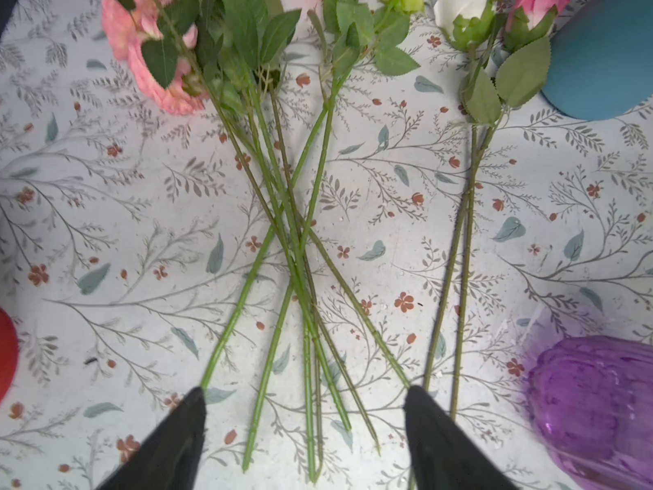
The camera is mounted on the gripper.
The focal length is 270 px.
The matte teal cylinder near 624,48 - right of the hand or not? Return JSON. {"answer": true}
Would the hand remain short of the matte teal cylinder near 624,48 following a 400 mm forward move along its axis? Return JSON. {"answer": false}
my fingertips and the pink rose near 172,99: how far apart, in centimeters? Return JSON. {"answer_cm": 26.5}
